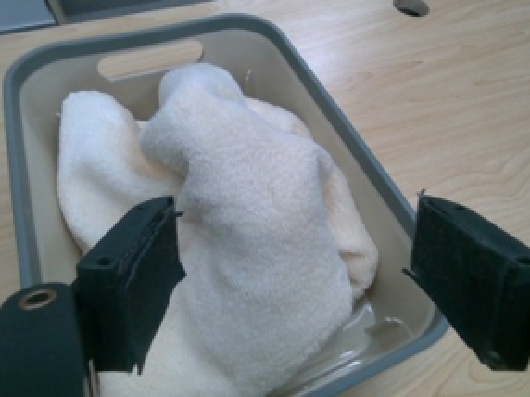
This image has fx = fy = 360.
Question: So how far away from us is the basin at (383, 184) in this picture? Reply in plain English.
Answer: Looks like 20.9 cm.

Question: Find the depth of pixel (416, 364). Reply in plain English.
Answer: It's 24.1 cm away.

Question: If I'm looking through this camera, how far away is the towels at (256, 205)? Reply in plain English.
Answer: It's roughly 15.9 cm from the lens.

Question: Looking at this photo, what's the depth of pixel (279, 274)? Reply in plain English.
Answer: Around 16.1 cm.

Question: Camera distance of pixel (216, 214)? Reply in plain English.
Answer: Around 16.2 cm.

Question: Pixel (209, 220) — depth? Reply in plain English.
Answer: Approximately 16.6 cm.

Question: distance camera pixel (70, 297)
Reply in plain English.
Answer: Its depth is about 6.3 cm.

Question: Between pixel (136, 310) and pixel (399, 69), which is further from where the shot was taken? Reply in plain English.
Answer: Pixel (399, 69) sits farther back.

